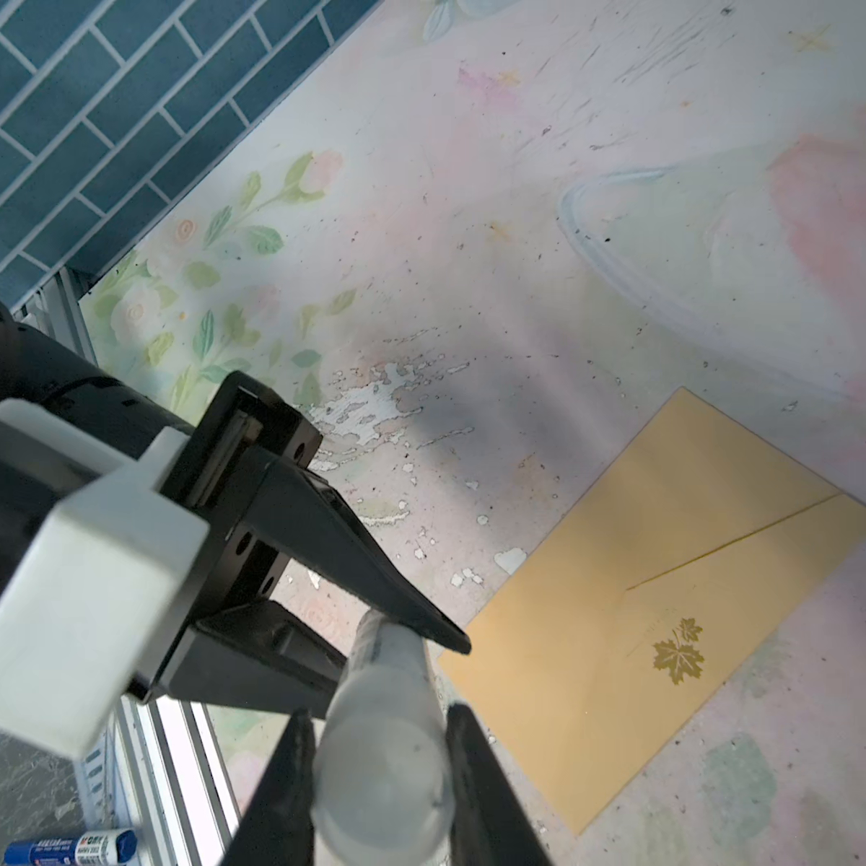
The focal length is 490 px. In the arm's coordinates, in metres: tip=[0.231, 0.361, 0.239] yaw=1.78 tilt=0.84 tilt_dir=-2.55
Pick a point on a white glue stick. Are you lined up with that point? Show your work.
White glue stick: at (381, 750)
Spot straight below the gripper: (368, 732)
Offset right in the image ≈ 0.006 m
Offset up in the image ≈ 0.000 m
Image right, in the arm's axes = (cos(yaw), sin(yaw)) = (cos(1.78), sin(1.78)) = (-0.208, 0.978)
Image up, in the arm's axes = (-sin(yaw), cos(yaw)) = (-0.978, -0.208)
Move = offset right × image right + offset up × image up = 0.006 × (-0.208, 0.978) + 0.000 × (-0.978, -0.208) = (-0.001, 0.006) m
Goal = tip + move = (0.231, 0.361) + (-0.001, 0.006) = (0.230, 0.367) m
Length of the move = √((-0.001)² + 0.006²) = 0.006 m
Lined up (within 0.02 m)? 0.006 < 0.02, so yes
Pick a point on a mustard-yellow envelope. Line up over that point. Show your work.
Mustard-yellow envelope: at (644, 600)
Spot straight below the gripper: (368, 732)
Offset right in the image ≈ 0.076 m
Offset up in the image ≈ 0.028 m
Image right, in the arm's axes = (cos(yaw), sin(yaw)) = (cos(1.78), sin(1.78)) = (-0.208, 0.978)
Image up, in the arm's axes = (-sin(yaw), cos(yaw)) = (-0.978, -0.208)
Move = offset right × image right + offset up × image up = 0.076 × (-0.208, 0.978) + 0.028 × (-0.978, -0.208) = (-0.043, 0.069) m
Goal = tip + move = (0.231, 0.361) + (-0.043, 0.069) = (0.188, 0.430) m
Length of the move = √((-0.043)² + 0.069²) = 0.081 m
Lined up to begin with (within 0.02 m)? 0.081 ≥ 0.02, so no
